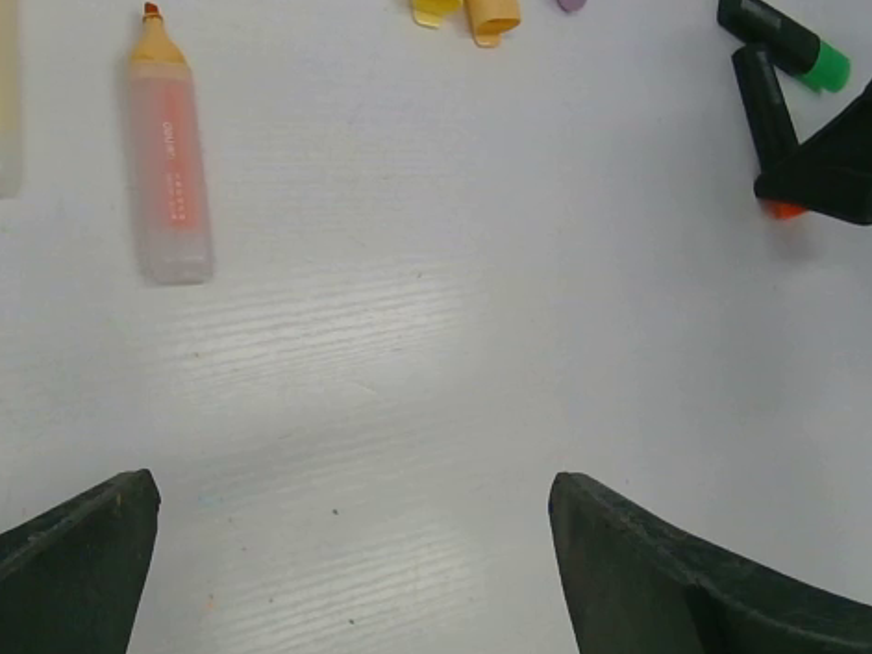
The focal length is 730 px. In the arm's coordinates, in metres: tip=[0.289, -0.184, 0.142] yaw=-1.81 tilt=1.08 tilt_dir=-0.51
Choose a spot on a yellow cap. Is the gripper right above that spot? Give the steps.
Yellow cap: pixel (493, 6)
Where the gripper would land: (204, 493)
Offset right in the image ≈ 0.119 m
Offset up in the image ≈ 0.218 m
Image right, in the arm's axes = (cos(yaw), sin(yaw)) = (cos(-1.81), sin(-1.81)) = (-0.237, -0.972)
Image up, in the arm's axes = (-sin(yaw), cos(yaw)) = (0.972, -0.237)
Move = offset right · image right + offset up · image up = 0.119 · (-0.237, -0.972) + 0.218 · (0.972, -0.237) = (0.184, -0.167) m
Goal = tip + move = (0.289, -0.184) + (0.184, -0.167) = (0.473, -0.351) m
Distance to move = √(0.184² + (-0.167)²) = 0.248 m
Lined up (within 0.02 m)? 0.248 ≥ 0.02, so no
